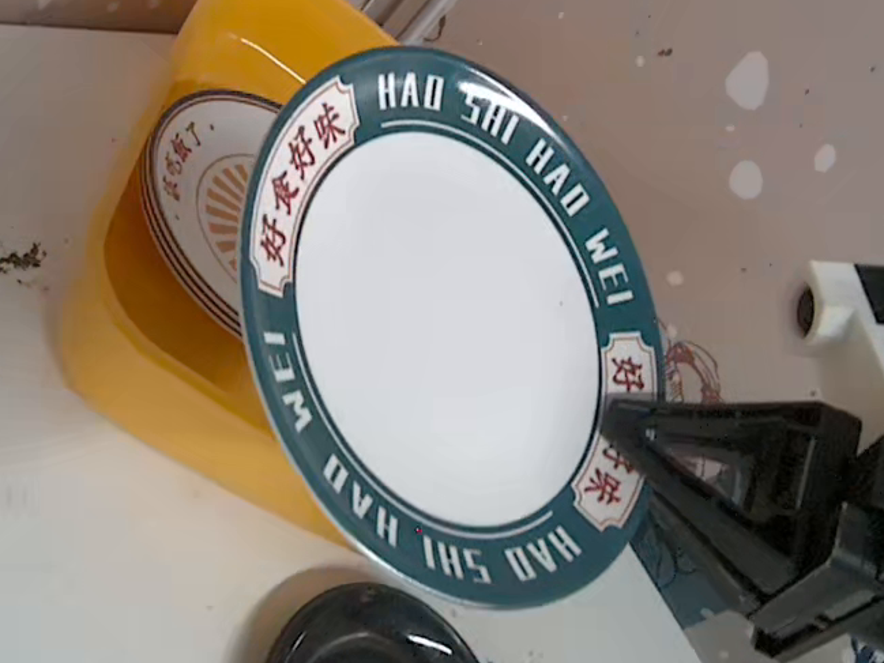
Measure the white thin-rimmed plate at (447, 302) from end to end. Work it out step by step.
Actual size ≈ 17.6 cm
Endpoints: (359, 54), (542, 602)
Size in pixels = √((542 − 359)² + (602 − 54)²) = 578 px
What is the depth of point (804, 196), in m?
0.60
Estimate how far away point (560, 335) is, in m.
0.35
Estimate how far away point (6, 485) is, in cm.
37.7
